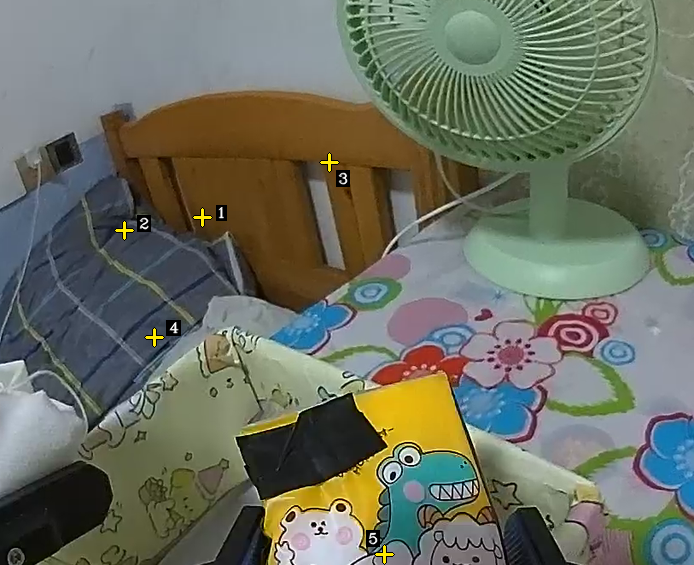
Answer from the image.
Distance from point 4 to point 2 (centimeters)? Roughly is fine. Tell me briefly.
As the crow flies, point 2 to point 4 is 35 cm.
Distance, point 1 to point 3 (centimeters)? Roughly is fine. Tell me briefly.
The straight-line distance between point 1 and point 3 is 43 cm.
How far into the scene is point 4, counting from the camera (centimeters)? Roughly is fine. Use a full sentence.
Relative to the camera, point 4 sits at a depth of 81 cm.
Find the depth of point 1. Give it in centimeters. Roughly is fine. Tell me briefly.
The picture puts point 1 at a depth of 106 cm.
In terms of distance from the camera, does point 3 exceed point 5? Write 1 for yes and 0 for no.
1
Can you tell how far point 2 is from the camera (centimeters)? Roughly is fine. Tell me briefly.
The scene depth at point 2 is 104 cm.
